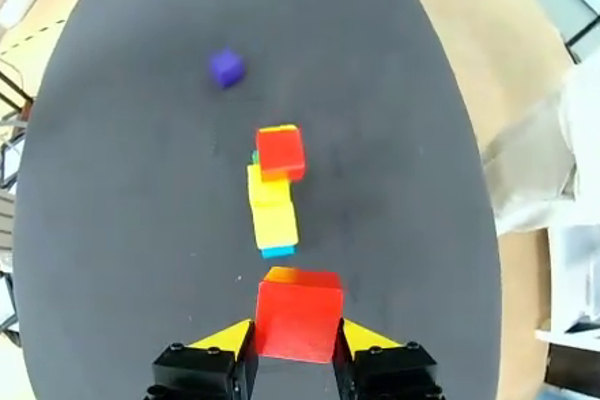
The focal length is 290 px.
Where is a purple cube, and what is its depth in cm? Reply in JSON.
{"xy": [225, 65], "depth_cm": 29.0}
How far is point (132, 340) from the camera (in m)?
0.260
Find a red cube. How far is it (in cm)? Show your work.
Pixel: (298, 317)
Edges: (256, 310), (338, 319)
Size in pixels = √((338 − 256)² + (319 − 310)²) = 82 px
Actual size ≈ 2.8 cm
Depth = focal length × actual size ÷ size in pixels = 290 × 2.8 ÷ 82 = 9.9 cm
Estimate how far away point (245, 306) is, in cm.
28.2
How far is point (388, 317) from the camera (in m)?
0.298
